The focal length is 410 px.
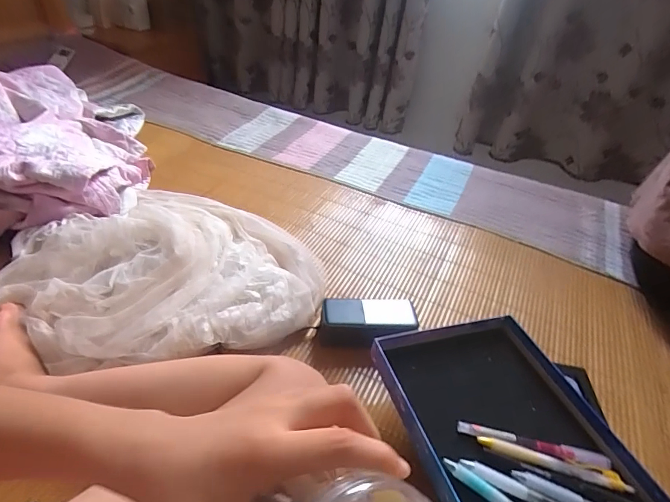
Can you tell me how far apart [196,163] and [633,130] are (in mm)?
1389

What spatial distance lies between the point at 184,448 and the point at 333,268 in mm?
546

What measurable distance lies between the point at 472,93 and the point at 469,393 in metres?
1.29

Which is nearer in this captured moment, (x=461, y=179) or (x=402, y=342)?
(x=402, y=342)

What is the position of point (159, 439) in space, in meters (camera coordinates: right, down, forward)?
(-0.085, 0.091, 0.189)

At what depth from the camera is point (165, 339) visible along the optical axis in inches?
19.92

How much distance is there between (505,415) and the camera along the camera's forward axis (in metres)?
0.47

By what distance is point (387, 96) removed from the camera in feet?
5.46

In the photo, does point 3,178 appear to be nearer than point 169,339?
No

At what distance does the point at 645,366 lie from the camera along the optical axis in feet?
2.05

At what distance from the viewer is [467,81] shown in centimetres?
155.1

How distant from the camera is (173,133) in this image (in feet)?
3.87

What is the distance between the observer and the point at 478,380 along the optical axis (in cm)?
49.6

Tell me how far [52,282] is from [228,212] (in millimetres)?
323

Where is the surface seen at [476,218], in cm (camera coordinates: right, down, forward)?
(29.7, -6.9, 90.3)

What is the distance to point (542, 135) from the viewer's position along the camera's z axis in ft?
4.92

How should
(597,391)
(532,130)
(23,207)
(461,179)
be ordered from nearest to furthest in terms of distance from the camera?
(597,391) → (23,207) → (461,179) → (532,130)

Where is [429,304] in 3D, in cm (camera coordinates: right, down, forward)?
(14.8, 8.7, 67.6)

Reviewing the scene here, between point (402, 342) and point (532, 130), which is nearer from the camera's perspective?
point (402, 342)

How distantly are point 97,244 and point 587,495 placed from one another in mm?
659

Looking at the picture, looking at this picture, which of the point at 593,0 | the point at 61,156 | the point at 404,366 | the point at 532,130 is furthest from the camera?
the point at 532,130

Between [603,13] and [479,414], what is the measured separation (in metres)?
1.26

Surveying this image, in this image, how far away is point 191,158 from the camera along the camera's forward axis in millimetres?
1055
